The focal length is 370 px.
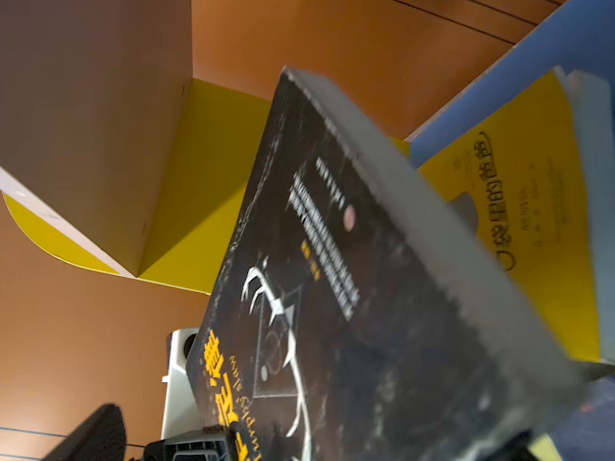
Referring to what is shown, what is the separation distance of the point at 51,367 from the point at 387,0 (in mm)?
762

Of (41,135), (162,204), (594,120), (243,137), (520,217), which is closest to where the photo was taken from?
(41,135)

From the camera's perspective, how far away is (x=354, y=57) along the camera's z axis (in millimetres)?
609

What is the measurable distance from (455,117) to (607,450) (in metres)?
0.268

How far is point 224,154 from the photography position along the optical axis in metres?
0.365

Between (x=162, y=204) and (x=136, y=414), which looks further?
(x=136, y=414)

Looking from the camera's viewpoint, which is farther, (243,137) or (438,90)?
(438,90)

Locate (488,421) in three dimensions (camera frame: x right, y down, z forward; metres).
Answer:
(0.033, 0.032, 0.071)

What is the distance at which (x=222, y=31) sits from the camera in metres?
0.595

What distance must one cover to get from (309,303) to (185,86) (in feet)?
0.945

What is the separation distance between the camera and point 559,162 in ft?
0.675

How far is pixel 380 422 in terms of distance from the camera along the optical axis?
96 millimetres

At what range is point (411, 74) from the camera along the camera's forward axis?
2.059ft

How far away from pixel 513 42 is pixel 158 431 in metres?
0.812

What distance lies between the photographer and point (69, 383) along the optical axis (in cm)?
62.5

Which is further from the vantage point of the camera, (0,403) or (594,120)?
(0,403)

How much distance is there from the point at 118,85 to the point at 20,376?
65.9cm

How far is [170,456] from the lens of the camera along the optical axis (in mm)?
235

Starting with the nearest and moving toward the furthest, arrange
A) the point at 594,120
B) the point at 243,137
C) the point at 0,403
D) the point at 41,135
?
1. the point at 41,135
2. the point at 594,120
3. the point at 243,137
4. the point at 0,403

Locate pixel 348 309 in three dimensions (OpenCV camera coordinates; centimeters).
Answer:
(1.2, 2.1, 11.1)

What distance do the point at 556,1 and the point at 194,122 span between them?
0.469 metres

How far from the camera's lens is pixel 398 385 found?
92 mm

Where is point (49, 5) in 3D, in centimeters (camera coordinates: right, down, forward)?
(-7.4, -6.1, 9.9)
